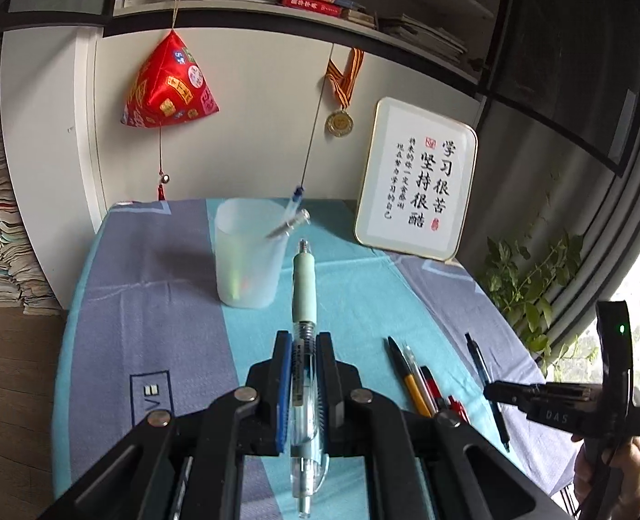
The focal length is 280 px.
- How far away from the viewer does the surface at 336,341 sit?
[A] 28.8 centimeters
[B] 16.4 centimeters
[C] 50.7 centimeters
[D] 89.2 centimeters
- A
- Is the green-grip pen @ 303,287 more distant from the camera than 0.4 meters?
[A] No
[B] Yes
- A
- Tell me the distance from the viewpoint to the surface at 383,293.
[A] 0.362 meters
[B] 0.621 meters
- A
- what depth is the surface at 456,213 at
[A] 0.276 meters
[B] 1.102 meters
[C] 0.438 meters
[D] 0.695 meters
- C
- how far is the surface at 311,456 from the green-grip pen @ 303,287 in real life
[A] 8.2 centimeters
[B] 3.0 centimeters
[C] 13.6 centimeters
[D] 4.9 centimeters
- A
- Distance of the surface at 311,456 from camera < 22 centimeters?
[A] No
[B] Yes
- B
